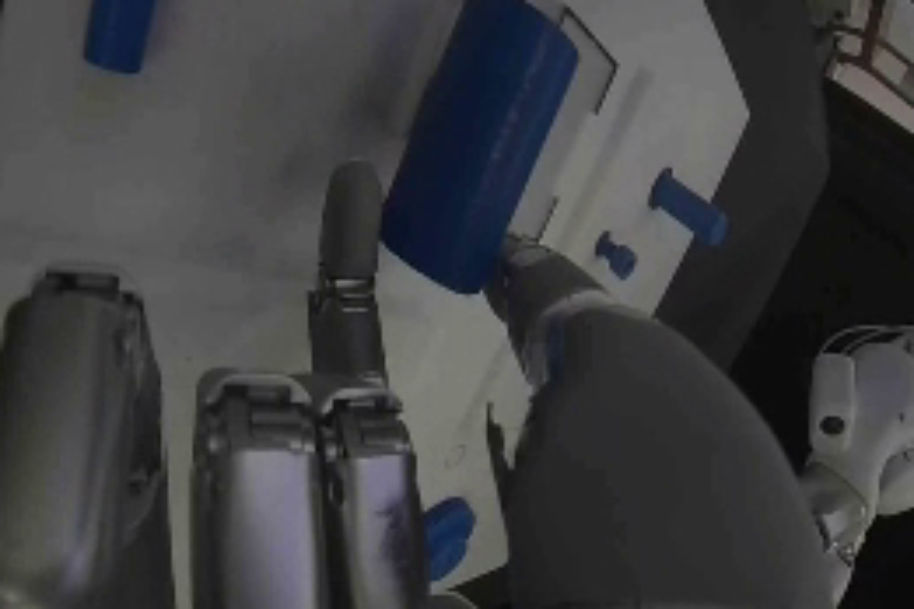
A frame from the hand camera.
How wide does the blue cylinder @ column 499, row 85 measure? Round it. 0.03 metres
